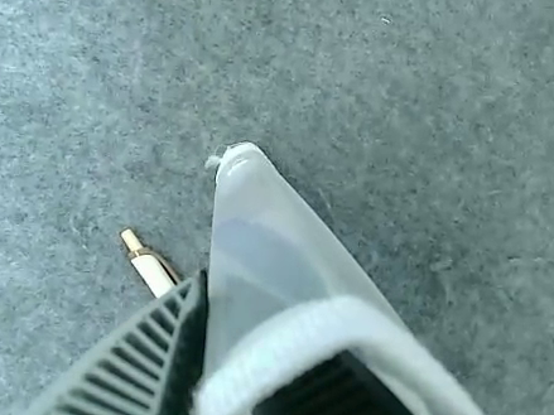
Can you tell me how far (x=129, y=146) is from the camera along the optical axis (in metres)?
0.273

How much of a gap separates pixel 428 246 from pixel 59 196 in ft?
0.596

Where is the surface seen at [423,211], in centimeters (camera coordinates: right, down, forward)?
(7.5, 0.2, 29.2)

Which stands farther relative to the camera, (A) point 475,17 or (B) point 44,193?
(A) point 475,17

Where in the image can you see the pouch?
(273, 241)

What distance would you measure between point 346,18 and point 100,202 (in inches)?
6.18

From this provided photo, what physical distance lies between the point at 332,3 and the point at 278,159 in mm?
89

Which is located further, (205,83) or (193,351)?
(205,83)

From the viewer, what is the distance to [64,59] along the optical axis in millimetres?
275

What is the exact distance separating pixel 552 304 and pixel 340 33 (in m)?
0.178

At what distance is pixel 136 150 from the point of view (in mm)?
273

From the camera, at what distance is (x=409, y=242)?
0.288m

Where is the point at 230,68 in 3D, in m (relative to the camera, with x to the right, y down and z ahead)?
(-0.023, -0.069, 0.288)

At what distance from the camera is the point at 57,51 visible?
0.901 feet

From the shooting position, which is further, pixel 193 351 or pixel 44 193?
pixel 44 193

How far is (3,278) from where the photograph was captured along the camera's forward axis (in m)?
0.255

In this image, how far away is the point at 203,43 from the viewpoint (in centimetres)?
28.7

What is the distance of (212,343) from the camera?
0.396ft
